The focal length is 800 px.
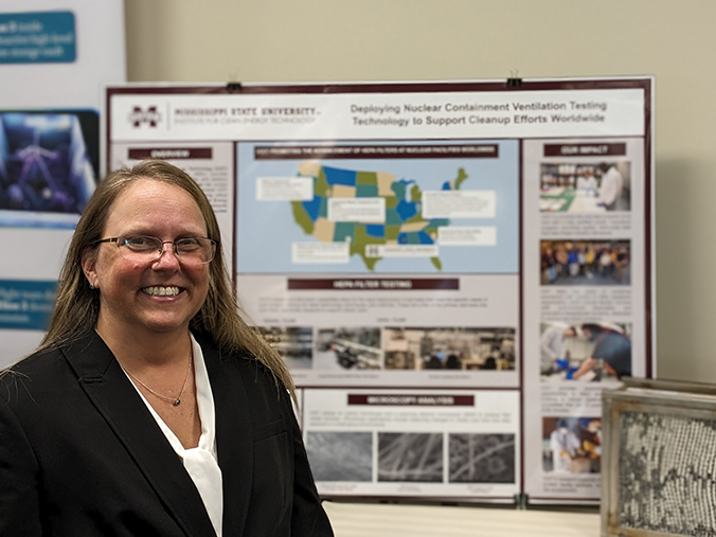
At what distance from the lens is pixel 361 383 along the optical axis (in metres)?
2.48

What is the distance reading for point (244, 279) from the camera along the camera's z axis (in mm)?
2497

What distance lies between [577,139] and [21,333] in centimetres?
202

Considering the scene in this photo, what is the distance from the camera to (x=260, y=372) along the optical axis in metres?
1.58

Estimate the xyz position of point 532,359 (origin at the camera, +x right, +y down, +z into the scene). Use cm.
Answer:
(53, 28, 245)

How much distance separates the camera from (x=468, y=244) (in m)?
2.46

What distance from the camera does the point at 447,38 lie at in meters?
2.76

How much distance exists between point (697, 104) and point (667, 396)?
3.43 ft

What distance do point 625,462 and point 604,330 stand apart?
395 millimetres

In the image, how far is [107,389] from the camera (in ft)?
4.32

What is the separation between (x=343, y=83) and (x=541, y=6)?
0.77 metres

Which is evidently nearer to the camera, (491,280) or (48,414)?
(48,414)

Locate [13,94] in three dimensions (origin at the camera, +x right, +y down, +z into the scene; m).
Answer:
(-1.22, -0.62, 2.79)

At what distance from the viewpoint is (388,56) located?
2786 millimetres

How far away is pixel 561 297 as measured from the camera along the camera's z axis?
245 cm

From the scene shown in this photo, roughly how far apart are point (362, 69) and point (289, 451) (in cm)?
165

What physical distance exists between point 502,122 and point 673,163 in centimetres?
66

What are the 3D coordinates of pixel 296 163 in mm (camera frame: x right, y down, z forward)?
(-193, -326, 2486)

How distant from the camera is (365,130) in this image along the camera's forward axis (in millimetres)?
2469
